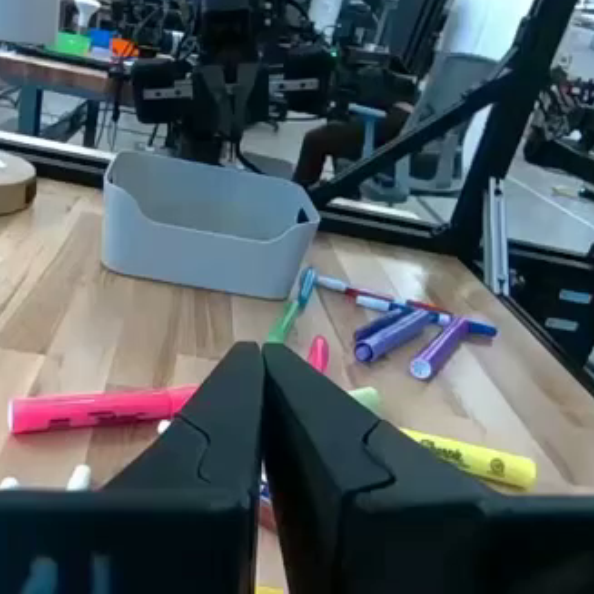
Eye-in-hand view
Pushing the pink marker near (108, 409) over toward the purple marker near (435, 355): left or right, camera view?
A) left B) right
B)
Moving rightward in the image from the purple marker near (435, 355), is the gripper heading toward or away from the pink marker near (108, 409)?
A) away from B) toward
A)
